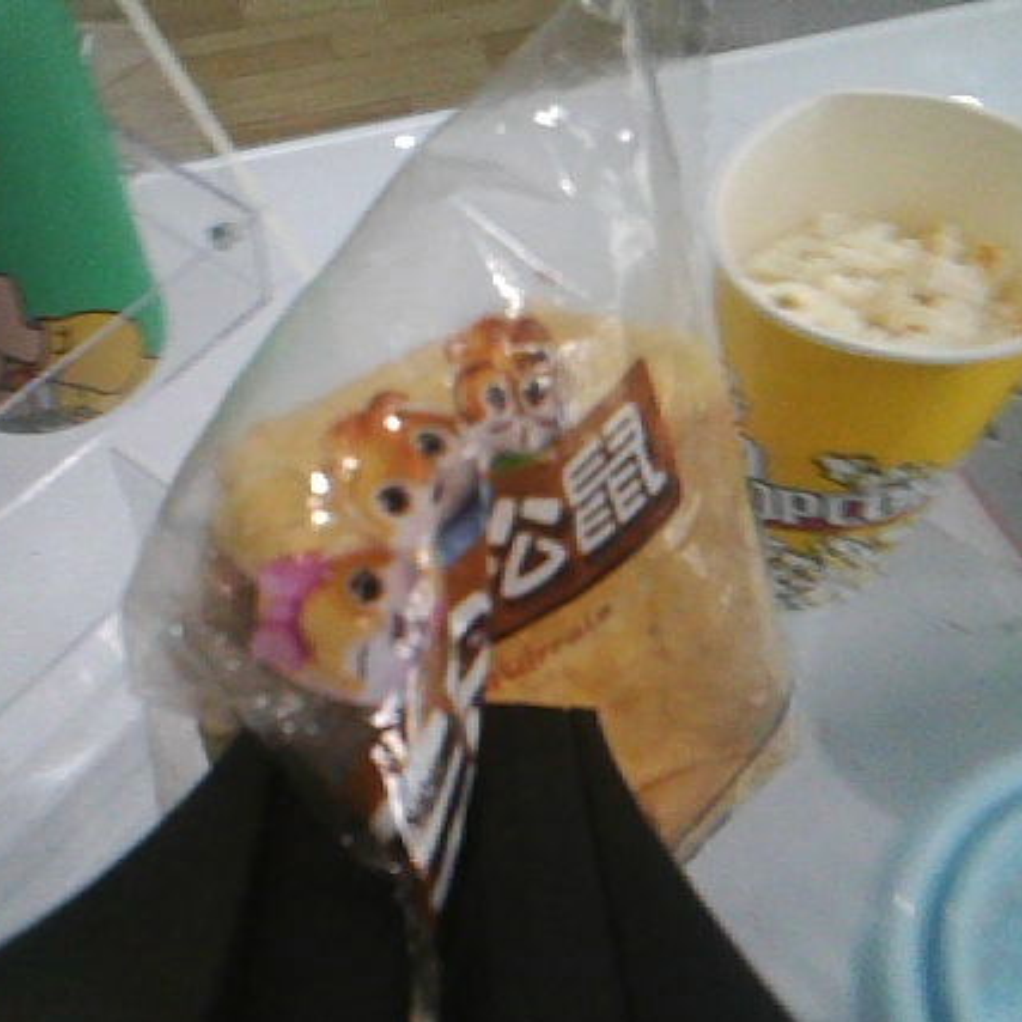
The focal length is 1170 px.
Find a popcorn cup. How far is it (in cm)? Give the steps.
Position in the image: (855, 420)
Endpoints: (713, 204), (982, 427)
Size in pixels = √((982 - 713)² + (427 - 204)²) = 349 px
True size ≈ 10.9 cm
Distance = focal length · true size / size in pixels = 1170 · 10.9 / 349 = 36.5 cm
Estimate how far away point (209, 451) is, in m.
0.118
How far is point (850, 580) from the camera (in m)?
0.467
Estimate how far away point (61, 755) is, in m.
0.471
